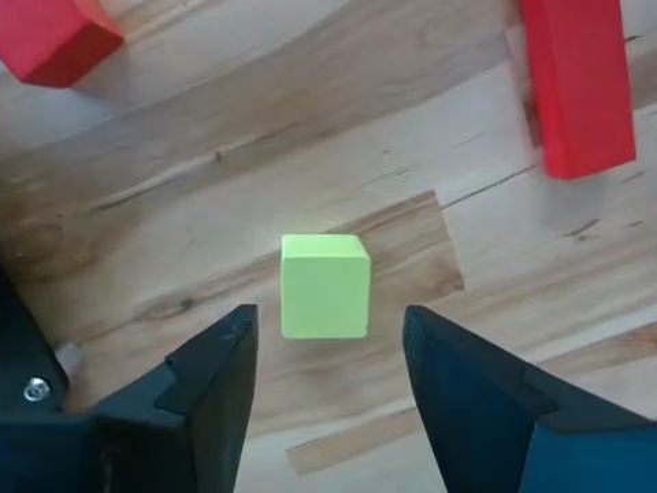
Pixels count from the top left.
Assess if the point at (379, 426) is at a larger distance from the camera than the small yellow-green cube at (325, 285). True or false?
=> true
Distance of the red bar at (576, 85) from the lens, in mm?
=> Roughly 153 mm from the viewpoint.
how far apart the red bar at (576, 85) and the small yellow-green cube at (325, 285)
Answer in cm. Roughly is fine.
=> It comes to 11 cm.
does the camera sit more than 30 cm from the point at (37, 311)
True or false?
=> false
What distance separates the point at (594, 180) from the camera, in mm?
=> The camera is 177 mm from the point at (594, 180).
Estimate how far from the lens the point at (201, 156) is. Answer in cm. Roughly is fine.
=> Approximately 17 cm.
